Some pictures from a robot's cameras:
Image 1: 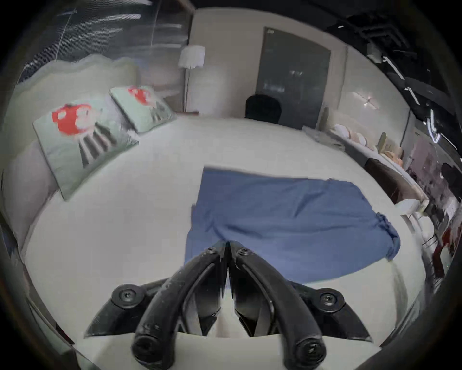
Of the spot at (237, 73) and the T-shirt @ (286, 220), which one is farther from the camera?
The spot at (237, 73).
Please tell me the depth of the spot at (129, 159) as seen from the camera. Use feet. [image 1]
About 1.3 feet.
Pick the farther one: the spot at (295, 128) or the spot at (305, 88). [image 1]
The spot at (295, 128).
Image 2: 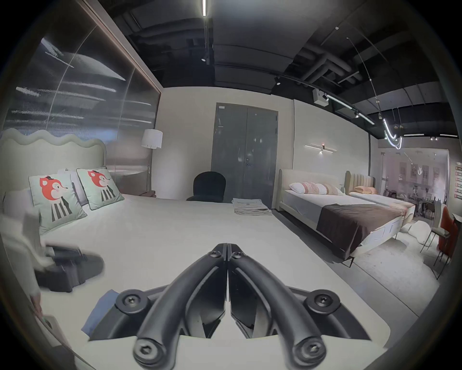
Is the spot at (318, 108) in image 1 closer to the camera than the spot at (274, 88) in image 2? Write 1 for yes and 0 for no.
1
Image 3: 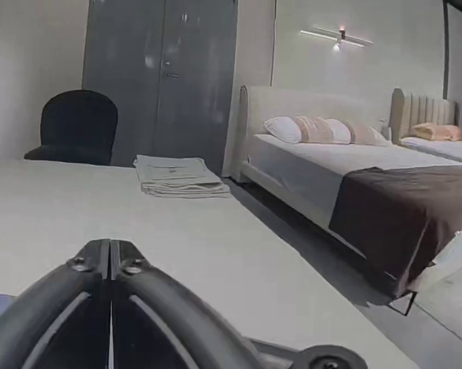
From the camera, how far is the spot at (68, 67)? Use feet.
About 7.4 feet.
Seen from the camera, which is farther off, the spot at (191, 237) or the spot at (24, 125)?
The spot at (24, 125).
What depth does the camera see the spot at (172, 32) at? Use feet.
About 8.4 feet.
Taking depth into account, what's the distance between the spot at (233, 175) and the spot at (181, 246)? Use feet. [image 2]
About 8.0 feet.
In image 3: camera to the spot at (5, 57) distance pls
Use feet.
About 6.5 feet.
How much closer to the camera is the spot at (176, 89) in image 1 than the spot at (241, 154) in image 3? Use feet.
4.1 feet.
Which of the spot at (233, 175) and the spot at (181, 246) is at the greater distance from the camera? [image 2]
The spot at (233, 175).
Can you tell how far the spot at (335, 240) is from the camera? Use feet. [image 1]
About 0.8 feet.
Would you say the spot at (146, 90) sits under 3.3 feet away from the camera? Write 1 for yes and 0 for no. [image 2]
0
